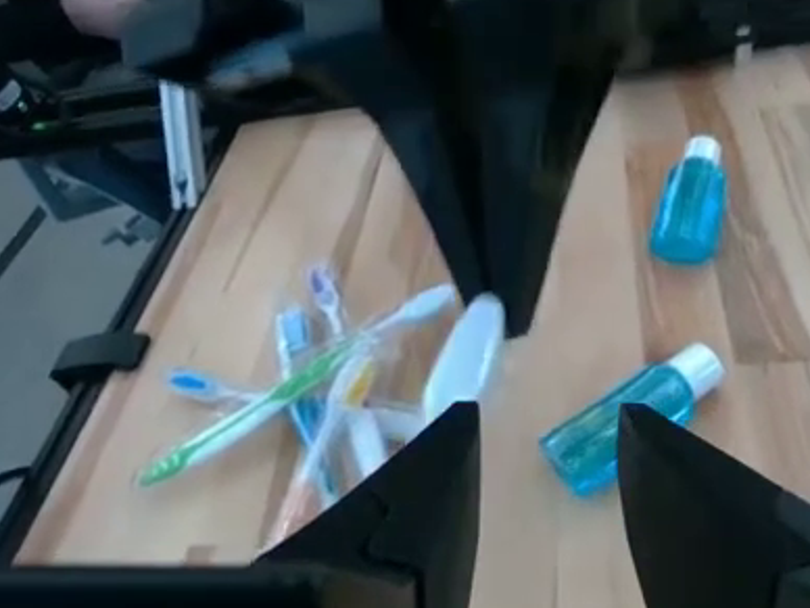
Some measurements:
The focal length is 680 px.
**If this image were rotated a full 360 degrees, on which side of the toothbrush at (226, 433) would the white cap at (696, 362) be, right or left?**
Right

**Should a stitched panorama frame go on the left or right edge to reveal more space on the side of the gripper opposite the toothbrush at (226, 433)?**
Right

